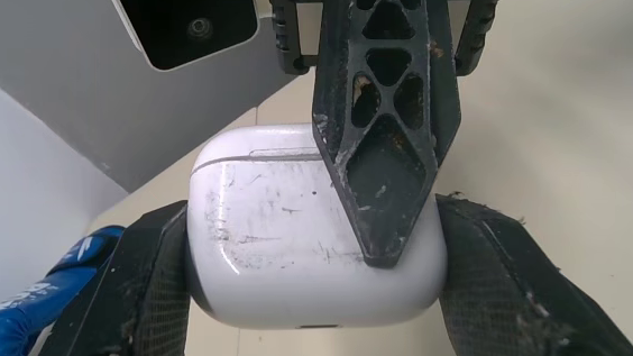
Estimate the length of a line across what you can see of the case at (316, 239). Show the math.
Physical span ≈ 3.7 cm
Edge pixels: (313, 138), (319, 325)
Span in pixels = √((319 − 313)² + (325 − 138)²) = 187 px
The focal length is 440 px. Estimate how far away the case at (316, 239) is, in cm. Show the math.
Distance from the camera = focal length × physical span ÷ span in pixels = 440 × 3.7 ÷ 187 = 8.7 cm
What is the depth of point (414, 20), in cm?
8.5
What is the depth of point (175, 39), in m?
0.147
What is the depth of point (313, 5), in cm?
11.9
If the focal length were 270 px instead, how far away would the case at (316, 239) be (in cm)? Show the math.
Distance from the camera = focal length × physical span ÷ span in pixels = 270 × 3.7 ÷ 187 = 5.3 cm
